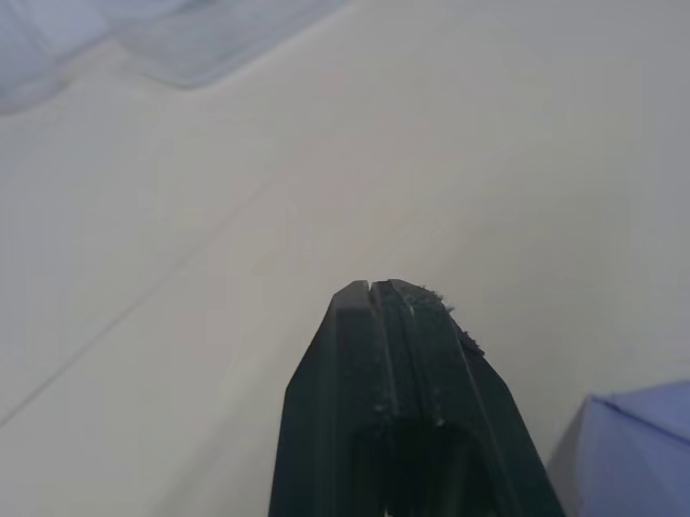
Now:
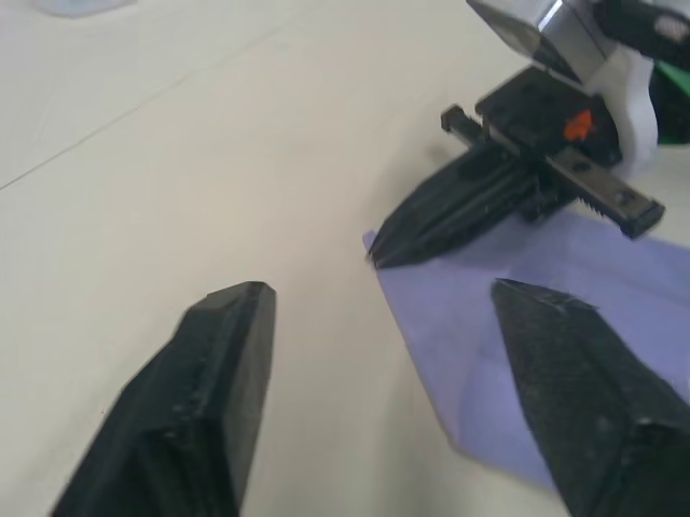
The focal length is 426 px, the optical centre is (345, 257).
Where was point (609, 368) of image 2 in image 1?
on the gripper
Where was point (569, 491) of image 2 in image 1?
on the gripper
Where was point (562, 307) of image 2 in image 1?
on the gripper
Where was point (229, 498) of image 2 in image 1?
on the gripper
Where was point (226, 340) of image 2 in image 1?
on the gripper
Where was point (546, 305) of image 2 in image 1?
on the gripper
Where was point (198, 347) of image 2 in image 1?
on the gripper
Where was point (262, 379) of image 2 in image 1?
on the gripper
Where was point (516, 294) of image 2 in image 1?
on the gripper
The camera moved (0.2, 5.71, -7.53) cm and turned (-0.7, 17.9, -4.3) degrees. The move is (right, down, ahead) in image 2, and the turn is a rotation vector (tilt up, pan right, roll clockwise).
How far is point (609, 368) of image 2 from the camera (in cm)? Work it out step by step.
Match in image 1: it moves with the camera, so can't triangulate
Estimated depth ≈ 6.1 cm
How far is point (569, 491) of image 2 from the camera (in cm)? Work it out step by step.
Match in image 1: it moves with the camera, so can't triangulate
Estimated depth ≈ 6.7 cm
